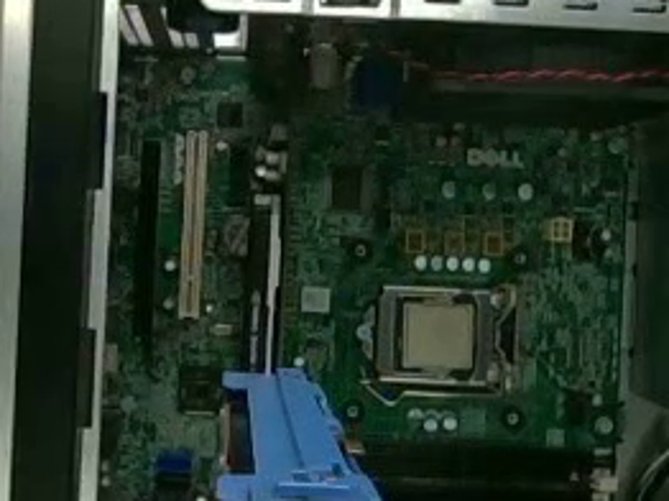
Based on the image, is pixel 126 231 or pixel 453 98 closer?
pixel 453 98

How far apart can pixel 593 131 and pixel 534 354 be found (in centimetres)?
10.8

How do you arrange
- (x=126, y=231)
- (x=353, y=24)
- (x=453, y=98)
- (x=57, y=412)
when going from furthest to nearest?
(x=126, y=231)
(x=453, y=98)
(x=353, y=24)
(x=57, y=412)

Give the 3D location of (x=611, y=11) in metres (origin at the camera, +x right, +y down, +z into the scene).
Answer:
(0.087, -0.076, 0.328)

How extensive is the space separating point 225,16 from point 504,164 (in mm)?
199

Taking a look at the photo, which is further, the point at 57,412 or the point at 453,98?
the point at 453,98

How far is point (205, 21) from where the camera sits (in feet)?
1.113

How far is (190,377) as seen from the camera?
1.552 feet

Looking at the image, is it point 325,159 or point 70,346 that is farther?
point 325,159

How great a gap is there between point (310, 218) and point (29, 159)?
0.618 feet

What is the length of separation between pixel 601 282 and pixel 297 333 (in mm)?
145

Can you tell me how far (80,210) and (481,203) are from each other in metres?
0.227

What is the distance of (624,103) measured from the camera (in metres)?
0.382

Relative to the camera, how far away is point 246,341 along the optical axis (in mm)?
473

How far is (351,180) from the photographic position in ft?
1.568

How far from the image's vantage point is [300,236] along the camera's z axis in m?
0.478

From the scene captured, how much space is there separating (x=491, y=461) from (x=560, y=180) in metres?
0.136

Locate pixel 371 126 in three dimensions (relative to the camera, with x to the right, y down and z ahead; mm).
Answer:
(17, -59, 481)

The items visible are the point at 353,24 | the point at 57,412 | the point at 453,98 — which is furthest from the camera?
the point at 453,98

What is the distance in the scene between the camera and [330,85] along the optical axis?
45.7cm

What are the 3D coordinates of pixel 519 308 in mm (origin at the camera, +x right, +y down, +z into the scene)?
(86, 27, 487)

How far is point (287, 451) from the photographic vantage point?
0.629 ft

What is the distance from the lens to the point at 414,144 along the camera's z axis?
0.481 m
